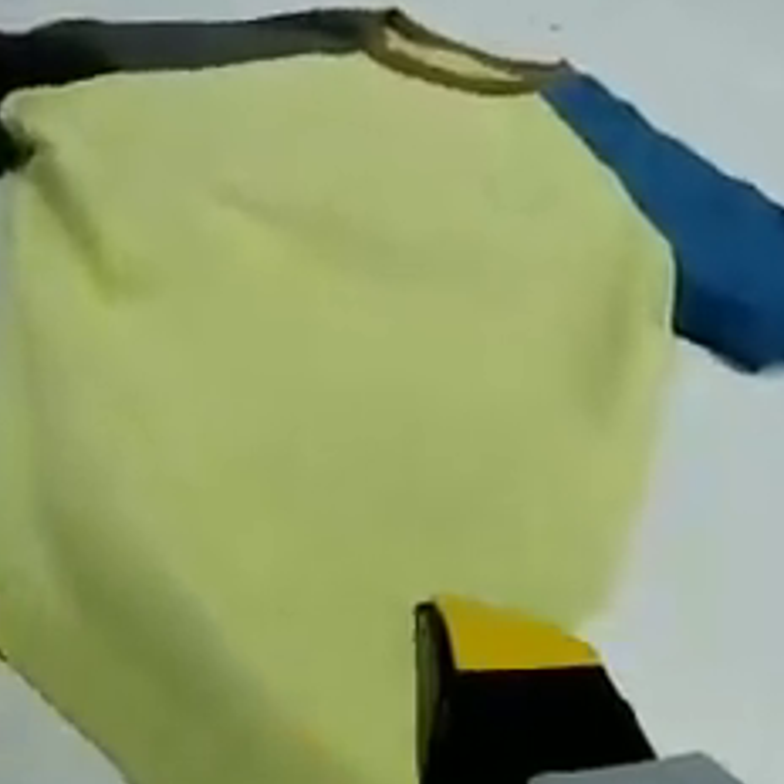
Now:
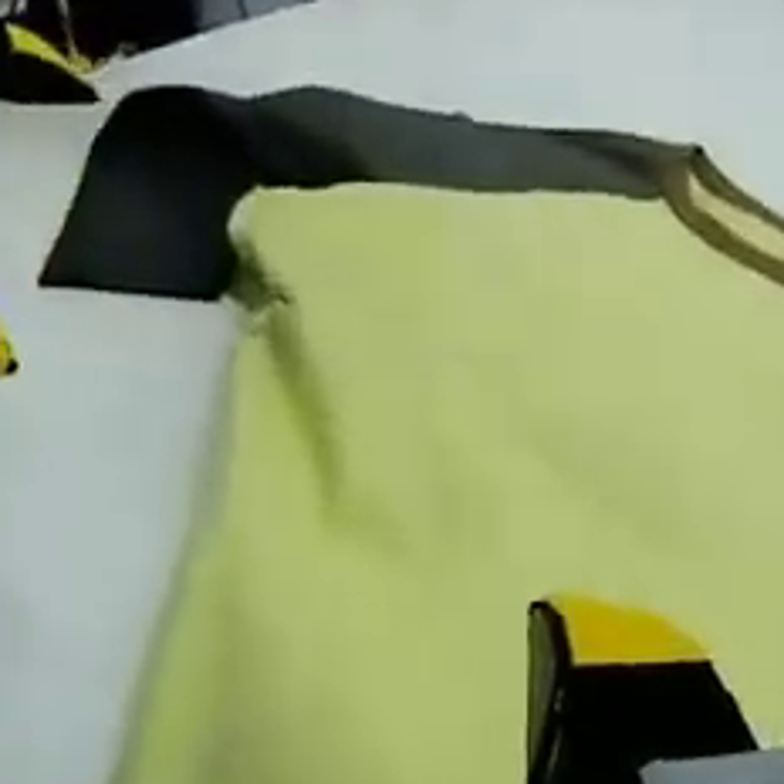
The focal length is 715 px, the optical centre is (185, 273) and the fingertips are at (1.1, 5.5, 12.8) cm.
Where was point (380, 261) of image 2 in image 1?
[125, 126]
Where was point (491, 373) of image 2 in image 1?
[218, 181]
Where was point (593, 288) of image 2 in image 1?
[308, 120]
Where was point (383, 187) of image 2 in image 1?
[123, 75]
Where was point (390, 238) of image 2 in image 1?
[132, 109]
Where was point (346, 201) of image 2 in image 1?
[92, 88]
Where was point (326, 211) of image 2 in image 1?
[76, 97]
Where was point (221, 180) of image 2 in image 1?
out of view
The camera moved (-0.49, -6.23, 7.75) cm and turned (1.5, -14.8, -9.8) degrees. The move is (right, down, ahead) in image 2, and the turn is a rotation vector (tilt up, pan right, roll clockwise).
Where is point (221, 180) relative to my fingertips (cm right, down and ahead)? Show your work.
Match in image 1: out of view, so can't triangulate
Depth ≈ 36.7 cm
Right of the camera = (x − centre x) × depth / focal length = (221 − 185) × 36.7 / 715 = 1.8 cm
Down from the camera = (y − centre y) × depth / focal length = (180 − 273) × 36.7 / 715 = -4.8 cm
Offset = (right, down, depth) − fingertips = (1.8, -4.8, 36.7) − (1.1, 5.5, 12.8) = (0.7, -10.3, 23.9) cm
Between the fingers? no
